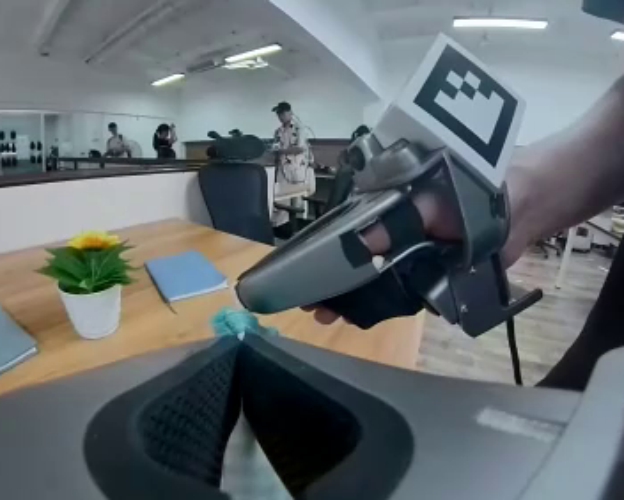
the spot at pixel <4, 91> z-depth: 2081 millimetres
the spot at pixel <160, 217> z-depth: 983 millimetres
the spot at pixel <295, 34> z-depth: 1856 millimetres
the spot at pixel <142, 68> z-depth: 3924 millimetres
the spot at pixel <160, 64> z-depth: 3947 millimetres
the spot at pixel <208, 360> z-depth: 89 millimetres
